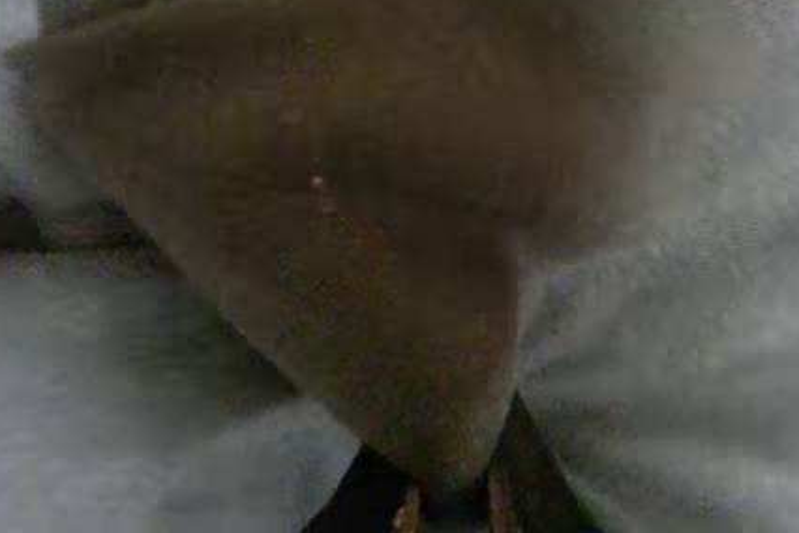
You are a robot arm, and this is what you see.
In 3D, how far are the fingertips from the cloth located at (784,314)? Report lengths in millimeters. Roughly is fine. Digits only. 74
